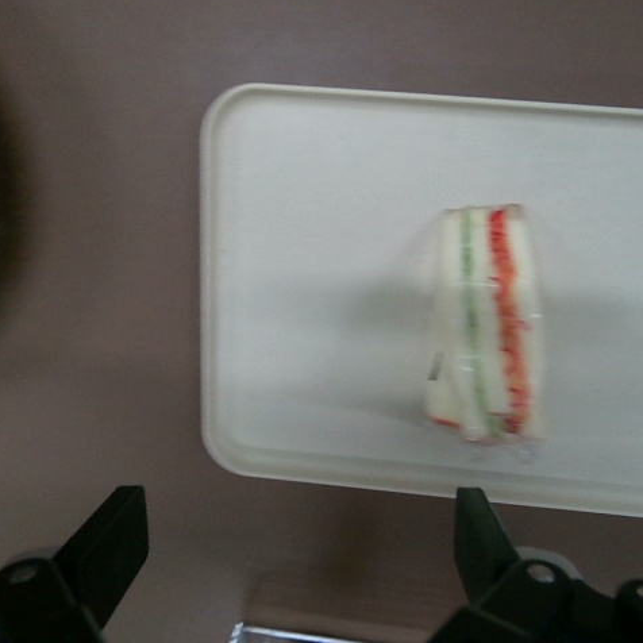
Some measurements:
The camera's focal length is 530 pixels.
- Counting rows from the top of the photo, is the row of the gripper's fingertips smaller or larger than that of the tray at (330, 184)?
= larger
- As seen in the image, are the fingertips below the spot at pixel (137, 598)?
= no
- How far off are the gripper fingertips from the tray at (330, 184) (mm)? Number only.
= 219
